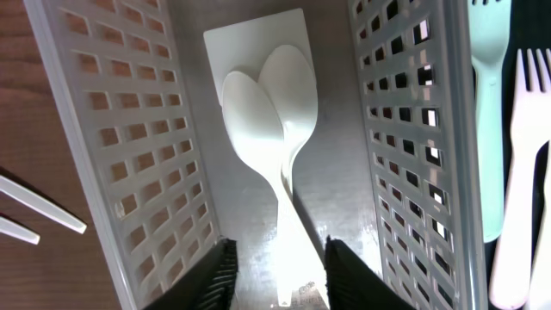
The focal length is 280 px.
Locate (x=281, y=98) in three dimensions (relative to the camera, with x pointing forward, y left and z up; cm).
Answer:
(16.0, -0.2, 3.2)

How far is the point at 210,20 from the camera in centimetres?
16.4

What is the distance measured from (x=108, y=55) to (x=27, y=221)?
0.167m

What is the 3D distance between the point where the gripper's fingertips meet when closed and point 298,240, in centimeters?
9.5

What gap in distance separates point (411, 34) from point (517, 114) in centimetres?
10.2

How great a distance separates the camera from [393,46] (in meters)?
0.111

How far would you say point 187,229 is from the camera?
5.79 inches

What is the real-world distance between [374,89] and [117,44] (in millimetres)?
120

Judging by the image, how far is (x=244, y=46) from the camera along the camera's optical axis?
165 mm

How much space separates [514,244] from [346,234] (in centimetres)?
9.9

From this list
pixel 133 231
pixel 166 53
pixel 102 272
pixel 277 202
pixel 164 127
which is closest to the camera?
pixel 133 231

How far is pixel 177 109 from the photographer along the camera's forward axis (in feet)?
0.518

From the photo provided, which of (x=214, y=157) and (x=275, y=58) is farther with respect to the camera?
(x=214, y=157)

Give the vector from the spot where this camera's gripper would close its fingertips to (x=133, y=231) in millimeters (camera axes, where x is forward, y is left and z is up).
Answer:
(11, 54, 5)

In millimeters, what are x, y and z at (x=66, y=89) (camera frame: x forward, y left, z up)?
(88, 67, 21)

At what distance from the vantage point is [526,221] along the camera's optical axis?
6.42 inches

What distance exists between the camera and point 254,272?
19.4 centimetres

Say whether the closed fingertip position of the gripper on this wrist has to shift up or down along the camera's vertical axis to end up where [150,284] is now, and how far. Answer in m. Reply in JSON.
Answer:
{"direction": "down", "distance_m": 0.018}

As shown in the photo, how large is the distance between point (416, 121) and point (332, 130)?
0.069 meters

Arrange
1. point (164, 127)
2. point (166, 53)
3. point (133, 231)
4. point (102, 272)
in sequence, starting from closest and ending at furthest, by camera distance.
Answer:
point (133, 231) < point (164, 127) < point (166, 53) < point (102, 272)

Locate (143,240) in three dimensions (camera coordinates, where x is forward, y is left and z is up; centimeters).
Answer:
(11.2, 5.4, -3.4)

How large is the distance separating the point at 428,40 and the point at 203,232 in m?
0.146

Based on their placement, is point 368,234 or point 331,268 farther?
point 368,234

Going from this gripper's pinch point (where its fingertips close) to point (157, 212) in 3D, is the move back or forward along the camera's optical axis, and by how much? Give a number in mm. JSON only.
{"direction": "forward", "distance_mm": 28}

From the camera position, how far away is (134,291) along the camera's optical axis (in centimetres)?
10.2

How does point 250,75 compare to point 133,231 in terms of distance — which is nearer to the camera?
point 133,231

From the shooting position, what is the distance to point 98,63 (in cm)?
10.4
